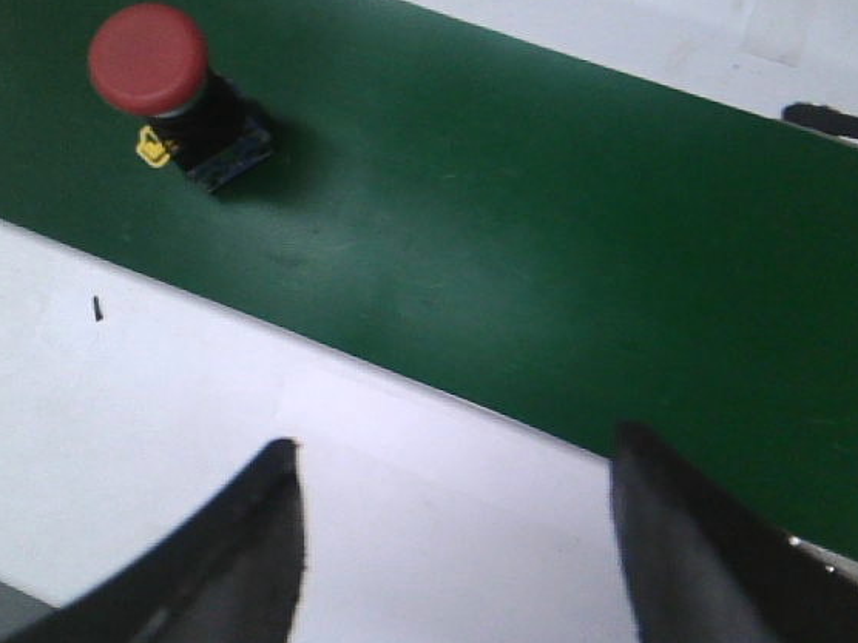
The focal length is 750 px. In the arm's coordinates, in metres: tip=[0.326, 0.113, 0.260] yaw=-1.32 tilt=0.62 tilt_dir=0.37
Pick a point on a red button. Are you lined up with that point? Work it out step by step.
Red button: at (170, 85)
Where the gripper would land, going straight down: (506, 484)
Error right in the image ≈ -0.093 m
Error up in the image ≈ 0.122 m
Image right, in the arm's axes = (cos(yaw), sin(yaw)) = (cos(-1.32), sin(-1.32)) = (0.248, -0.969)
Image up, in the arm's axes = (-sin(yaw), cos(yaw)) = (0.969, 0.248)
Move = error right × image right + error up × image up = -0.093 × (0.248, -0.969) + 0.122 × (0.969, 0.248) = (0.095, 0.120) m
New position = tip + move = (0.326, 0.113) + (0.095, 0.120) = (0.421, 0.233) m
Length of the move = √(0.095² + 0.120²) = 0.153 m
Lined up (within 0.02 m)? 0.153 ≥ 0.02, so no
